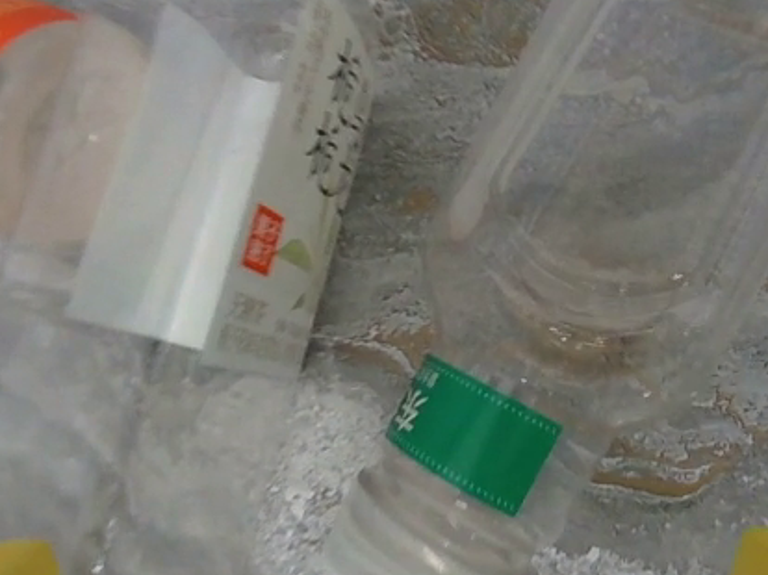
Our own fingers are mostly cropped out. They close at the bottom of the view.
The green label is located 4.0 cm from the end effector's fingertips.
